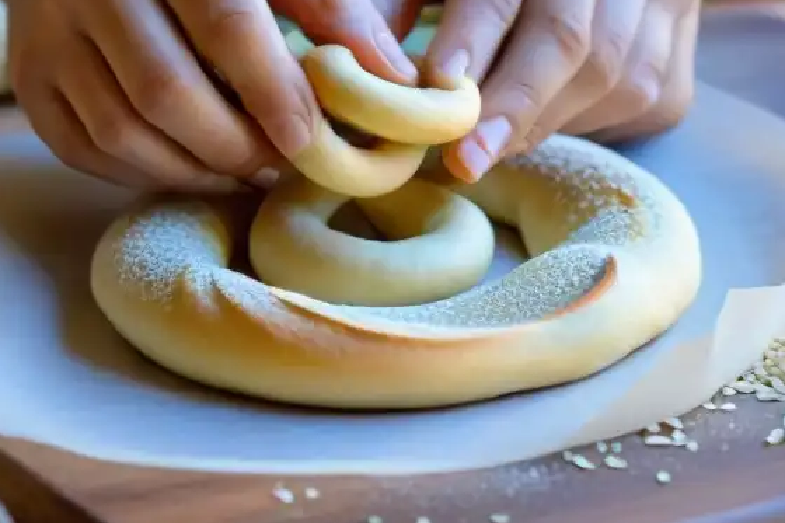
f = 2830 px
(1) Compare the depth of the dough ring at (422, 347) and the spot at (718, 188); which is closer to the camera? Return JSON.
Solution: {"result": "dough ring at (422, 347)"}
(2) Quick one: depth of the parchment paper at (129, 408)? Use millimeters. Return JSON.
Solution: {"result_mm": 785}
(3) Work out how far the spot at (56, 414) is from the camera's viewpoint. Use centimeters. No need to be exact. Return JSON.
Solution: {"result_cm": 78}
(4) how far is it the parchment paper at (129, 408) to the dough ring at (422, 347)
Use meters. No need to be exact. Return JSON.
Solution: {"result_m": 0.08}
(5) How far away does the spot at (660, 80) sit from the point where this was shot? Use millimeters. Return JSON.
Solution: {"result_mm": 934}
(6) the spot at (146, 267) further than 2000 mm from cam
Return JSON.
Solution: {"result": false}
